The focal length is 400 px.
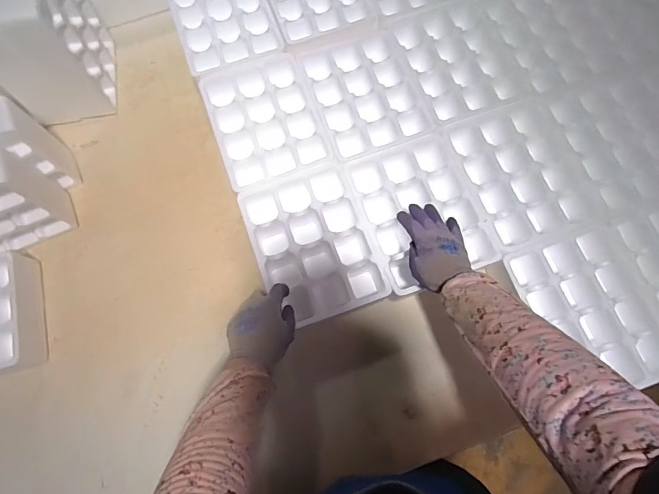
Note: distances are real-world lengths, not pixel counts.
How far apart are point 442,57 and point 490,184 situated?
0.897 feet

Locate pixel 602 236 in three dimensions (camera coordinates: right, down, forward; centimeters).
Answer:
(44.7, -1.7, 68.0)

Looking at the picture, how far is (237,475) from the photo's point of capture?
381 mm

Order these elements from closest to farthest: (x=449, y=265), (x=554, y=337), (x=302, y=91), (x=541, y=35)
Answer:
1. (x=554, y=337)
2. (x=449, y=265)
3. (x=302, y=91)
4. (x=541, y=35)

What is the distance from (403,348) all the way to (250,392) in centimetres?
29.8

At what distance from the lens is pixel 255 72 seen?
0.764 metres

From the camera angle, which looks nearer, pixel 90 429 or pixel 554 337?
pixel 554 337

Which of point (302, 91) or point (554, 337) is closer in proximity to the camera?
point (554, 337)

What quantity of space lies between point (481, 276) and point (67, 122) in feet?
2.685

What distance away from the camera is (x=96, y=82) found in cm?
75.7

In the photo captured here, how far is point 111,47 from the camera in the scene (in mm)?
853

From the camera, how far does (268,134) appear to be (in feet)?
2.351

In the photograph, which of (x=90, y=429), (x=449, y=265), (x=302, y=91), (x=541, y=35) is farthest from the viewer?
(x=541, y=35)

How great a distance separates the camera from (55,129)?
0.773 metres

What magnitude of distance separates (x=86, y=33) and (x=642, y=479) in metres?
1.006

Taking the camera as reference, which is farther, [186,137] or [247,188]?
[186,137]

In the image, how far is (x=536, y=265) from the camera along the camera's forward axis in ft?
2.197

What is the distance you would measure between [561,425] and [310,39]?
75.1cm

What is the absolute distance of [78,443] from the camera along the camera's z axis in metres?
0.628

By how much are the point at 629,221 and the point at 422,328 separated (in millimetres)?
396

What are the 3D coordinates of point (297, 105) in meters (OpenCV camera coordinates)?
(-0.060, -0.260, 0.735)

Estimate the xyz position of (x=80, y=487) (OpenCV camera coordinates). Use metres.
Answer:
(-0.389, 0.374, 0.609)

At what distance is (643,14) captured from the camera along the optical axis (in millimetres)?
858
